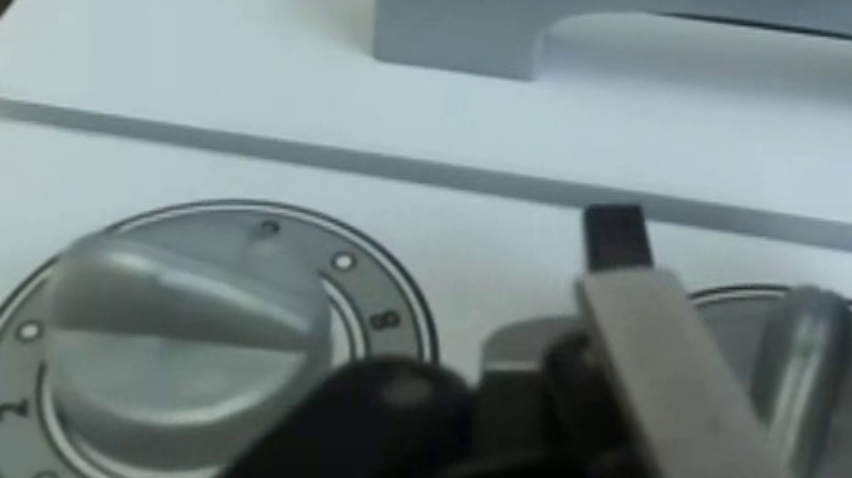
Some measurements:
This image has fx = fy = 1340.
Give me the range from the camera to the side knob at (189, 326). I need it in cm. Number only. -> 15.8
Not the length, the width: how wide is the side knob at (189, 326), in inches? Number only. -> 1.3
